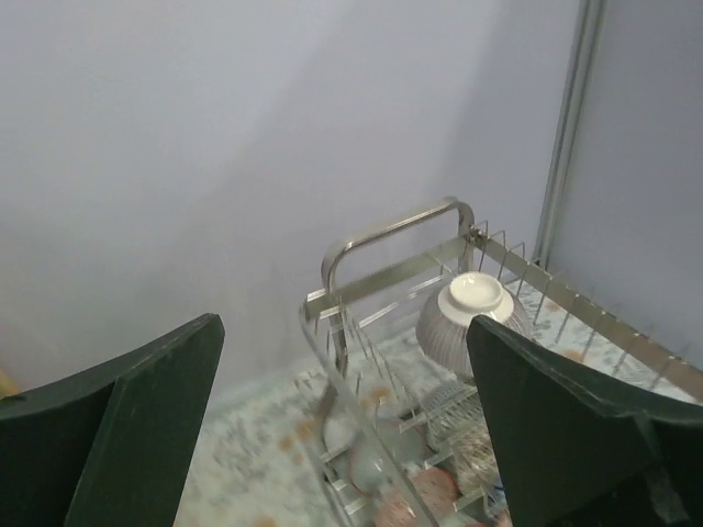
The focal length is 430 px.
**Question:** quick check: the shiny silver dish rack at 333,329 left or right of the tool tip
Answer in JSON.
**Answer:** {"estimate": "left"}

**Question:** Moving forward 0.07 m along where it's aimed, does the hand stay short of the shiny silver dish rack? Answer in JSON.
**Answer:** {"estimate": true}

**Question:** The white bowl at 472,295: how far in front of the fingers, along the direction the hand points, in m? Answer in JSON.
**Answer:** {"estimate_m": 0.153}

